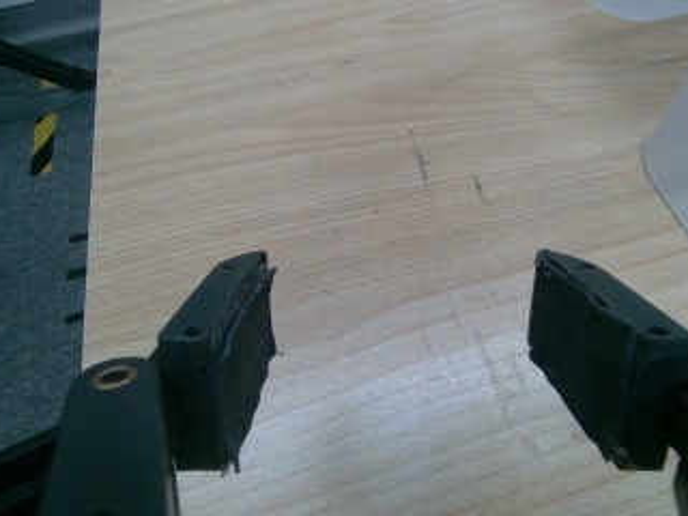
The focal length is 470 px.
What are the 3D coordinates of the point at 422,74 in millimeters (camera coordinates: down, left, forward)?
(-92, -40, 233)

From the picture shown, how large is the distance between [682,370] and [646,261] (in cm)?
12.3

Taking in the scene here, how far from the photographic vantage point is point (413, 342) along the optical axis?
0.555 feet

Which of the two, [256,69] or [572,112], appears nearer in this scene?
[572,112]

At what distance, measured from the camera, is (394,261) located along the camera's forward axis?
0.610ft

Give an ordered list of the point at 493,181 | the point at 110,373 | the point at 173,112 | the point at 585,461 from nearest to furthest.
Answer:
the point at 110,373 < the point at 585,461 < the point at 493,181 < the point at 173,112

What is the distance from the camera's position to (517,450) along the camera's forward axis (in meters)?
0.15

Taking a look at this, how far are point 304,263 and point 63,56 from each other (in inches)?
52.58

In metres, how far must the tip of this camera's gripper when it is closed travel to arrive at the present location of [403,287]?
0.07

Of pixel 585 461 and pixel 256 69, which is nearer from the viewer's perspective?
pixel 585 461

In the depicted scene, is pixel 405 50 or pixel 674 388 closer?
pixel 674 388

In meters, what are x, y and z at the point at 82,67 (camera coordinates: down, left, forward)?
(-0.479, 0.656, 1.171)

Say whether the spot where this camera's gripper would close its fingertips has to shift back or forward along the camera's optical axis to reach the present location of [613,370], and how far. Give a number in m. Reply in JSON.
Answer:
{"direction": "back", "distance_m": 0.037}

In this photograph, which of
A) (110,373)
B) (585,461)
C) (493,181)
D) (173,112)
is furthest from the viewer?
(173,112)

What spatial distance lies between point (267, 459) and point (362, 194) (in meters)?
0.11

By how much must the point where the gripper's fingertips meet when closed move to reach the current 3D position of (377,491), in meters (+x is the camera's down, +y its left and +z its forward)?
(0.068, 0.002, 0.035)

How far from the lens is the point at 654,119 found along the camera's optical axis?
0.21 meters

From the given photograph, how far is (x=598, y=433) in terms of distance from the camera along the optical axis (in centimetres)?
8.0

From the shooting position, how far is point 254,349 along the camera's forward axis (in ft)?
0.30

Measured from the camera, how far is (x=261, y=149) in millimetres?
219

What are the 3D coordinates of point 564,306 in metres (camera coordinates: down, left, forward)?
(0.010, -0.043, 0.091)

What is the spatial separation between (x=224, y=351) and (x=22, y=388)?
925 millimetres

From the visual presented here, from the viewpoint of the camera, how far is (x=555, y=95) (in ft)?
0.71

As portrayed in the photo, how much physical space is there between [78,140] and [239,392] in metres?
1.17

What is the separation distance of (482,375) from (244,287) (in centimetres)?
10.5

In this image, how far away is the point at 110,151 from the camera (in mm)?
226

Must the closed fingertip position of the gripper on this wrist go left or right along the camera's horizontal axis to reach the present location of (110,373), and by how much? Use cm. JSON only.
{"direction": "left", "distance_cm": 4.7}
